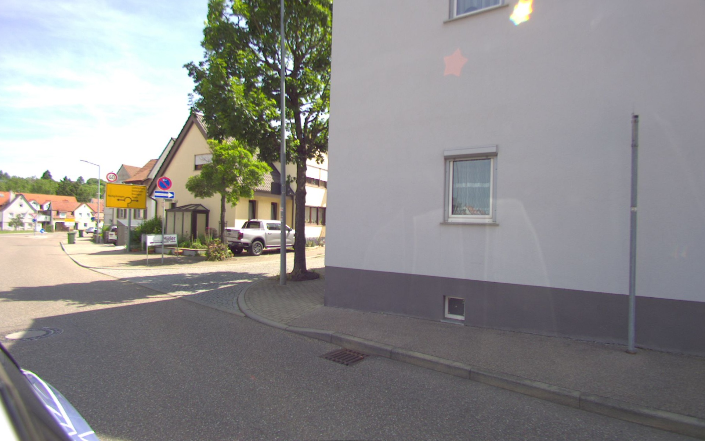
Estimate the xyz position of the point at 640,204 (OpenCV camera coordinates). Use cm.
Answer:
(349, -17, 436)

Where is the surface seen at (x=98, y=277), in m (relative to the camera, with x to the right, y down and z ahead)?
(-7.51, 1.70, 11.07)

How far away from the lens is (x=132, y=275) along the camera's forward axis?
1149cm

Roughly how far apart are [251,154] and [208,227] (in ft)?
24.2

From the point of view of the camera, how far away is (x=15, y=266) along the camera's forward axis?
43.5 ft

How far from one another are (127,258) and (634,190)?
18.9m

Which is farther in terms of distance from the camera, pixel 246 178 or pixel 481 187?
pixel 246 178

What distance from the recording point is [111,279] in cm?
1041

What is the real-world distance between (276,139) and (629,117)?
7.79m

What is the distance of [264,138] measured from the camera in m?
11.1

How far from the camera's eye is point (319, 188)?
86.7 ft

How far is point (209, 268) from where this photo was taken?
517 inches

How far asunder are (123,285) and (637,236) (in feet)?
34.8

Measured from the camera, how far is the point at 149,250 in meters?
21.2

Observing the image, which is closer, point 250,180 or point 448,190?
point 448,190

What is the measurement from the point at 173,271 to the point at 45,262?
752 centimetres

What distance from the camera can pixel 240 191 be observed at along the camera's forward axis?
18518 millimetres

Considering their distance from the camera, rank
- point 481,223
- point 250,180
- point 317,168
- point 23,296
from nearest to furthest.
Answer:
point 481,223
point 23,296
point 250,180
point 317,168

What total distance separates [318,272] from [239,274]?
107 inches

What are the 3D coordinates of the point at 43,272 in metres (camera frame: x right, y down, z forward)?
(-9.75, 1.66, 11.77)

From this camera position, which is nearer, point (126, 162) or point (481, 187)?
point (481, 187)

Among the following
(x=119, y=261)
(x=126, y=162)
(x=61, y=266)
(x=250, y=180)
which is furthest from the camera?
(x=126, y=162)

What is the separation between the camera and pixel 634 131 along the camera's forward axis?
460cm
